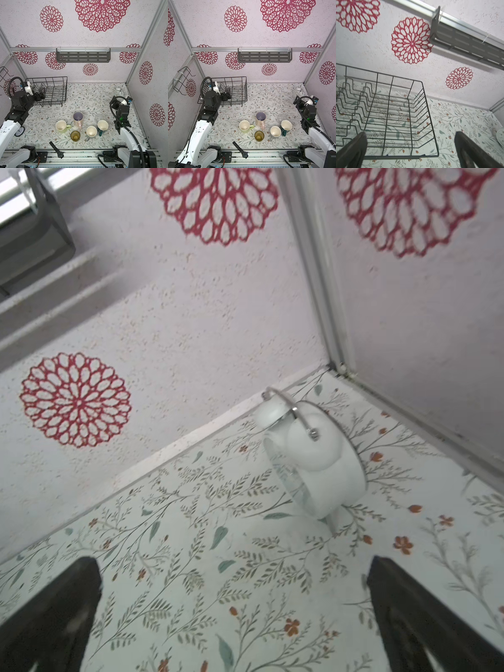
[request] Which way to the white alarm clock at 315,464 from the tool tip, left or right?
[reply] From what I can see, right.
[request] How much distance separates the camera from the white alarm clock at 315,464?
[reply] Roughly 24.5 centimeters from the viewpoint.
